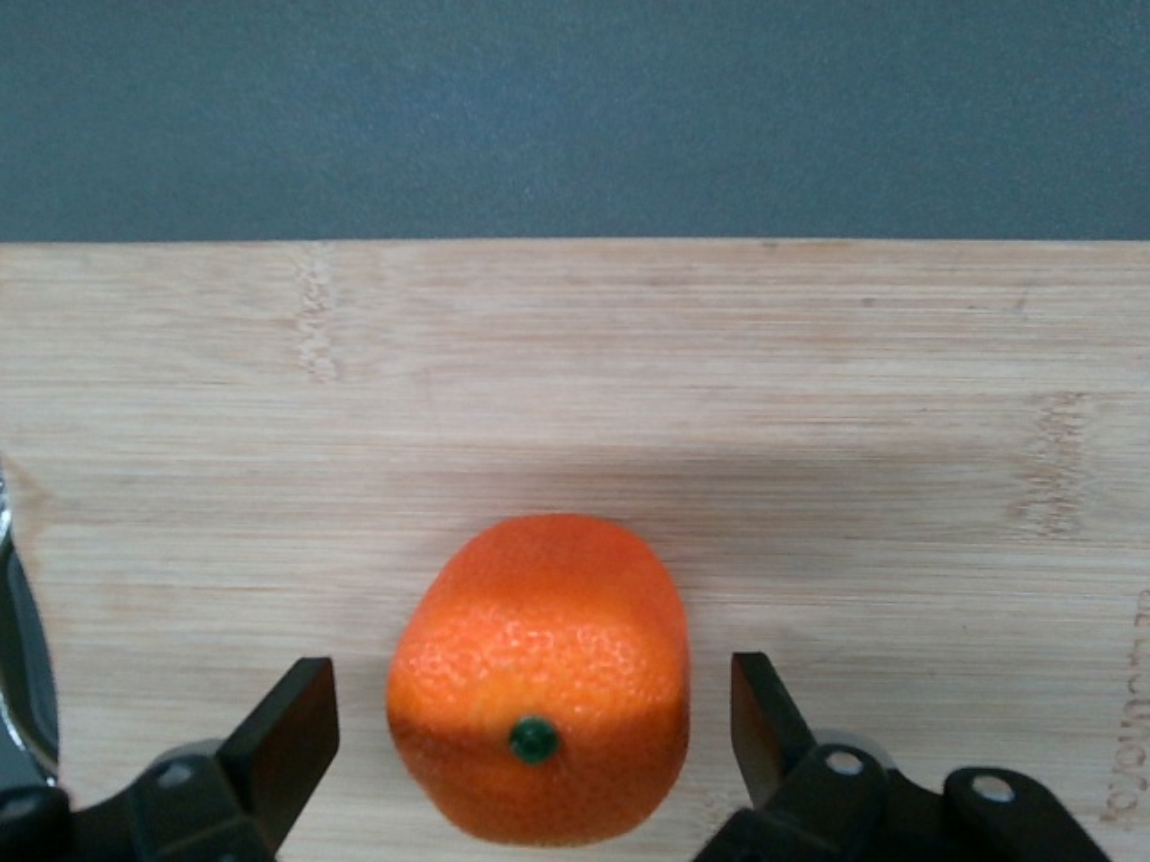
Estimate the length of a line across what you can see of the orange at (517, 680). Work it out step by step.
Real size: about 6.1 cm
Edge pixels: (387, 680), (690, 680)
Size in pixels = 690 - 387 = 303 px
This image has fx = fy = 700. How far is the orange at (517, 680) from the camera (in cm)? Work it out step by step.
Depth = focal length * real size / size in pixels = 700 * 6.1 / 303 = 14.1 cm
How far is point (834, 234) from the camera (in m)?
0.173
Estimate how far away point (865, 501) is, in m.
0.173
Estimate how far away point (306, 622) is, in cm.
19.0
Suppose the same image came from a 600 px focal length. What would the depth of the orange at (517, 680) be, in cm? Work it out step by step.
Depth = focal length * real size / size in pixels = 600 * 6.1 / 303 = 12.1 cm
